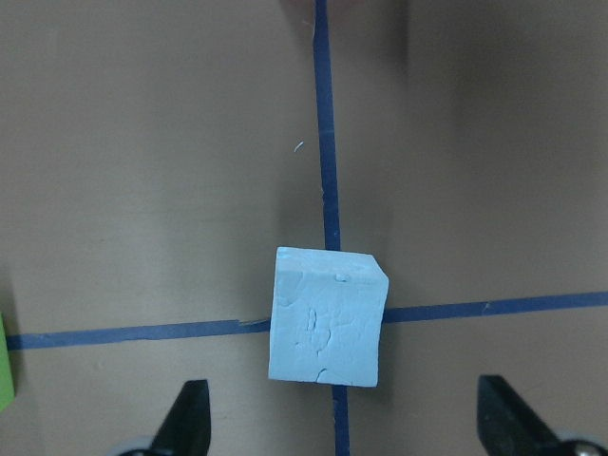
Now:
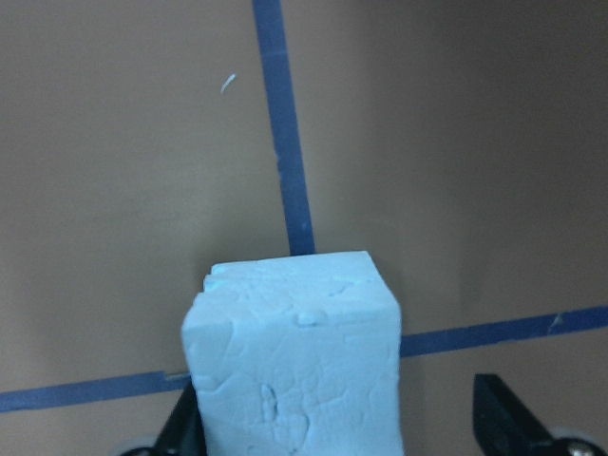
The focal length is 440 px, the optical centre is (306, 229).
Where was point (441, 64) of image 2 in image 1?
[422, 145]
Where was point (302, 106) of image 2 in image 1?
[340, 163]
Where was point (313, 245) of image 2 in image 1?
[340, 246]
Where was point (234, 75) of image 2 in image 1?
[302, 142]
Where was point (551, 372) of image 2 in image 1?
[482, 340]
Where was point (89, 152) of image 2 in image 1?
[212, 180]
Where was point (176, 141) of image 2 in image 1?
[264, 177]
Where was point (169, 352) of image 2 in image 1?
[243, 308]
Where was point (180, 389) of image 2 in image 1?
[247, 333]
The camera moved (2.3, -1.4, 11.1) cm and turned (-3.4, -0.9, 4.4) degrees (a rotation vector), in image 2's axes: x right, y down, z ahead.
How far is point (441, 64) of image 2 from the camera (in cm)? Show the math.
Match in image 1: (422, 145)
Lens distortion: small
Without the rotation = (422, 145) rotated by (3.4, 0.9, -4.4) degrees = (423, 108)
Shift in y = 108 - 64 = 44 px
Pixels from centre = 108 - 229 = -121 px
Depth = (focal length × move down - pixels from centre × move ahead) / shift = (440 × (-1.4) - (-121) × 11.1) / 44 = (-616 - (-1343.1)) / 44 = 727.1 / 44 = 16.5 cm
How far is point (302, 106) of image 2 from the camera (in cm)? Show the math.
Match in image 1: (340, 163)
Lens distortion: small
Without the rotation = (340, 163) rotated by (3.4, 0.9, -4.4) degrees = (341, 133)
Shift in x = 341 - 302 = 39 px
Pixels from centre = 341 - 306 = 35 px
Depth = (focal length × move right - pixels from centre × move ahead) / shift = (440 × 2.3 - 35 × 11.1) / 39 = (1012 - 388.5) / 39 = 623.5 / 39 = 16.0 cm
